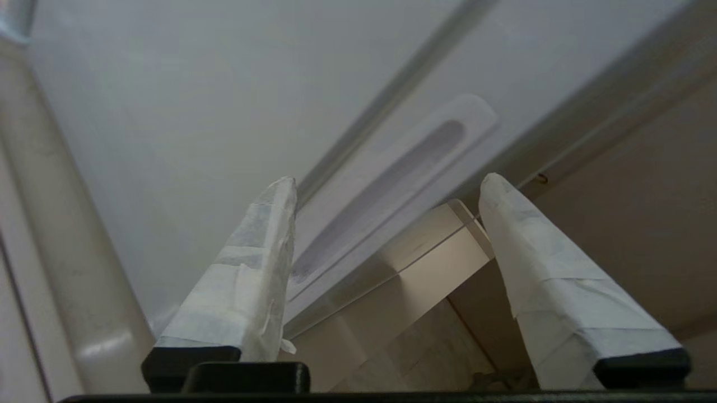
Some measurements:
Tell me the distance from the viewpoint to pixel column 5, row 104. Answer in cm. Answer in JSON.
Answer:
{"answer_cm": 35.6}
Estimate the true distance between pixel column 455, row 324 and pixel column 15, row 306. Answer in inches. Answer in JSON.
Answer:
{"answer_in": 84.8}
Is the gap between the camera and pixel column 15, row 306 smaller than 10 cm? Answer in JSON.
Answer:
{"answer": false}
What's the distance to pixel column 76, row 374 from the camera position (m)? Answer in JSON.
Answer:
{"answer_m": 0.265}
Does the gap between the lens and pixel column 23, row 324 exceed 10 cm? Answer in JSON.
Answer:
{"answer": true}
